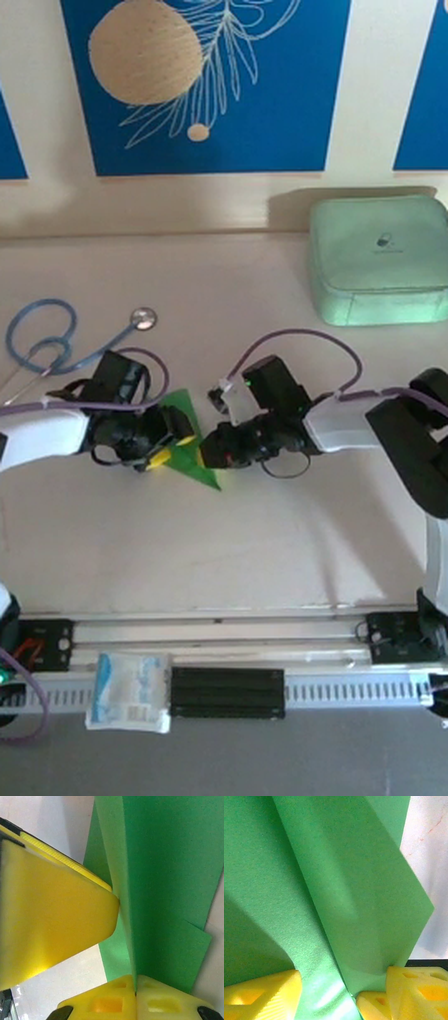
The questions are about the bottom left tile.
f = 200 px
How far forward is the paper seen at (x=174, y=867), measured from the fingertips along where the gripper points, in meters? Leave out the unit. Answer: 0.012
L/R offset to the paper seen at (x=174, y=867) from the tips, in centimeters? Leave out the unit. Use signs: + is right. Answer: +1.5
